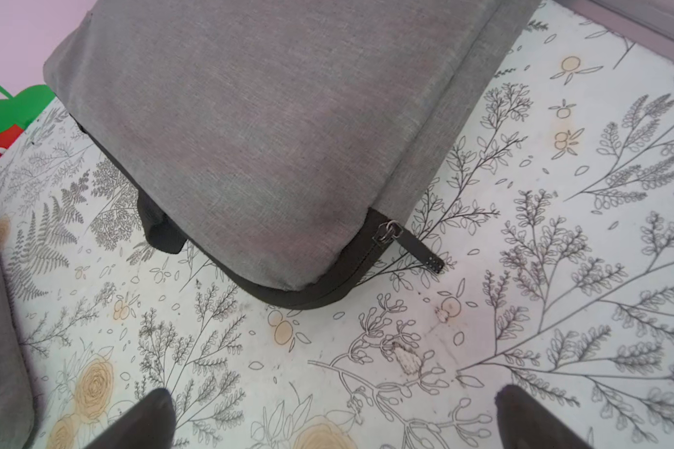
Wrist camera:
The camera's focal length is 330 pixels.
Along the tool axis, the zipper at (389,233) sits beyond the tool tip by 3.2 in.
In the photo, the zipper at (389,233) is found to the right of the gripper.
